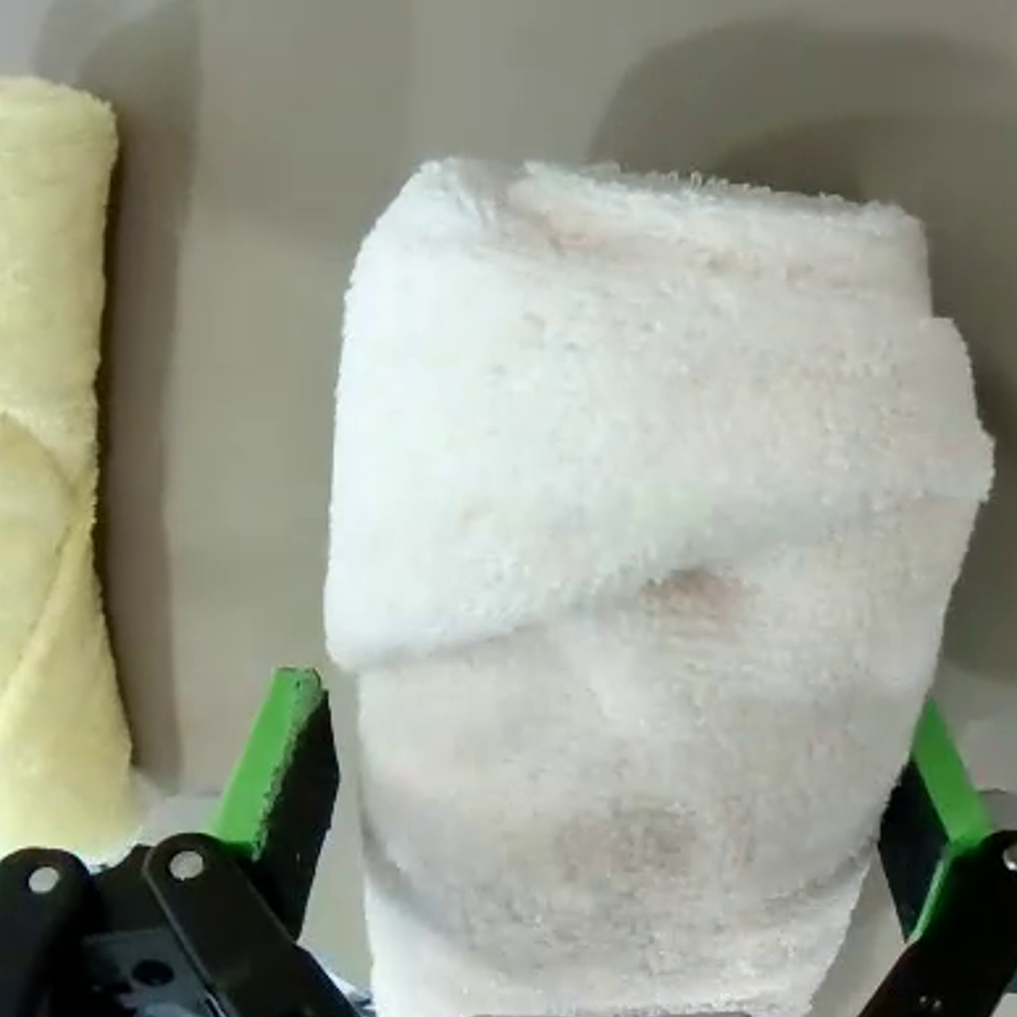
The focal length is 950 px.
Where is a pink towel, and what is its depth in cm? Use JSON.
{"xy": [655, 455], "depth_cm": 8.6}
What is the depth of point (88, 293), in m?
0.190
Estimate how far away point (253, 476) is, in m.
0.206
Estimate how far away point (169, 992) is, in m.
0.080
